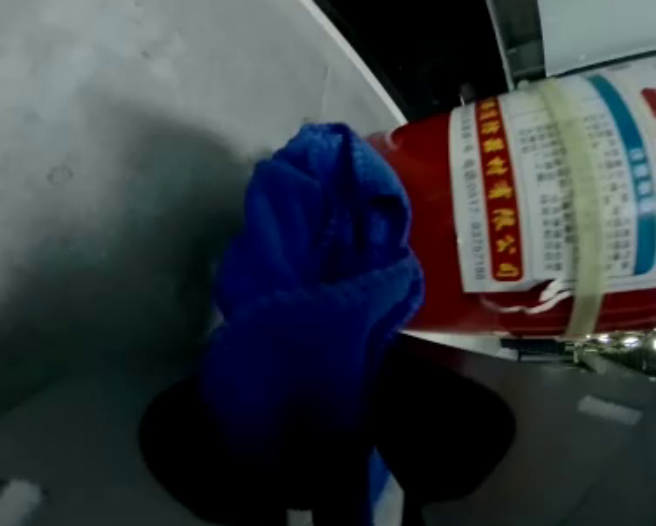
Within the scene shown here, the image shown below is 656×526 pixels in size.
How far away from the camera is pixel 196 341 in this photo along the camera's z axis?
12.6 cm

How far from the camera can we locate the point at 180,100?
10.9cm

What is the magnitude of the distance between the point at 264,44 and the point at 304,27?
0.232 feet

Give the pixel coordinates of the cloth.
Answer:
(311,283)

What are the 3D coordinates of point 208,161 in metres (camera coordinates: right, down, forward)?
(-0.066, -0.053, 0.127)

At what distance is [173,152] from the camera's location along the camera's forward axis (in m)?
0.111

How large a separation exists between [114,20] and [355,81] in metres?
0.244

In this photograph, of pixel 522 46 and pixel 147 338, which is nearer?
pixel 147 338

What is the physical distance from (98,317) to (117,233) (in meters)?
0.037

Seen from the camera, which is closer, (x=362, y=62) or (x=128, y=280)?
(x=128, y=280)

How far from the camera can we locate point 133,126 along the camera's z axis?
9.3 cm

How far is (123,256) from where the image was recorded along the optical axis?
0.319ft

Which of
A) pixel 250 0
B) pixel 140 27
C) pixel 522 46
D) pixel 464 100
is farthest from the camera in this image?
pixel 464 100

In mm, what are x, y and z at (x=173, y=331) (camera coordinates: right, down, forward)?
(-73, 35, 117)

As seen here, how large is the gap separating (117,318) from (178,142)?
0.089m

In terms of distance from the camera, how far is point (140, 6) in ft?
0.257

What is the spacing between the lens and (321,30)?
0.666ft

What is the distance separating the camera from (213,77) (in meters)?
0.122
